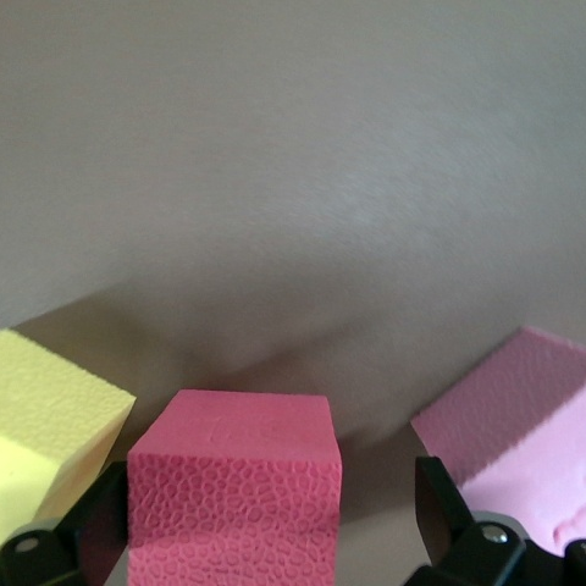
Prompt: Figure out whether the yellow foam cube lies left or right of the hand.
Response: left

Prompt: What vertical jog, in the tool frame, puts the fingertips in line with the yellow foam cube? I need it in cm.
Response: 2.3 up

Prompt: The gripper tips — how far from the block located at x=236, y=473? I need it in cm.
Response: 4.3

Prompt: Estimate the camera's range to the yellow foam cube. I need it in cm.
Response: 13.9

